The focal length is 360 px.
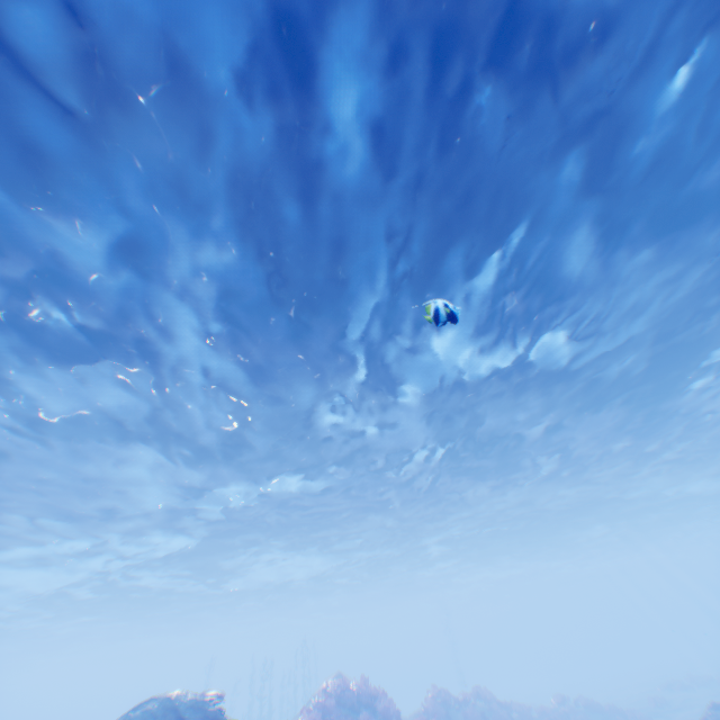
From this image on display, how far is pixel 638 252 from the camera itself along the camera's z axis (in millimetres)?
10734

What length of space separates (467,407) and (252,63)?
550 inches

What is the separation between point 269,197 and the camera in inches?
318

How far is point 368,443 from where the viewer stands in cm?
1739

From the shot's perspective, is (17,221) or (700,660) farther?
(700,660)

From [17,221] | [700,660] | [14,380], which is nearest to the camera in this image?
[17,221]

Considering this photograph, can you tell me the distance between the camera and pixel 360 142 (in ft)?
24.6

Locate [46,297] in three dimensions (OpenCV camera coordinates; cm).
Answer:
(-801, -160, 920)

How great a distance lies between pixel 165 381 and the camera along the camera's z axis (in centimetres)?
1218

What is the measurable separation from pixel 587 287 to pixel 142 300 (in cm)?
1329

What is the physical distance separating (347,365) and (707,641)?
107640 mm

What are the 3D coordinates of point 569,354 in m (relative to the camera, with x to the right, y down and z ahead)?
(8.25, -0.20, 14.16)

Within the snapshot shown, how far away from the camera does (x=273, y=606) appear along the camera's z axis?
47875 millimetres

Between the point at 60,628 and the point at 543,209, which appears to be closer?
the point at 543,209

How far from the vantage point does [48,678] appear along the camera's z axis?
7675cm

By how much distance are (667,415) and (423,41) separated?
72.9 ft

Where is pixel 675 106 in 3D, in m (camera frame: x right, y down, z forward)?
(6.84, -5.50, 7.80)

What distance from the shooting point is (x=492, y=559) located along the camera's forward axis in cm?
4375

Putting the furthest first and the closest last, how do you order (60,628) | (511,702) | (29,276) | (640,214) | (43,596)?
(60,628), (43,596), (511,702), (640,214), (29,276)

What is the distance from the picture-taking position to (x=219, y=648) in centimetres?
7750

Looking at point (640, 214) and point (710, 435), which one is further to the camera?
point (710, 435)

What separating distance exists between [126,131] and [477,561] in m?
50.3

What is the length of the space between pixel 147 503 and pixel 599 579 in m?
94.1
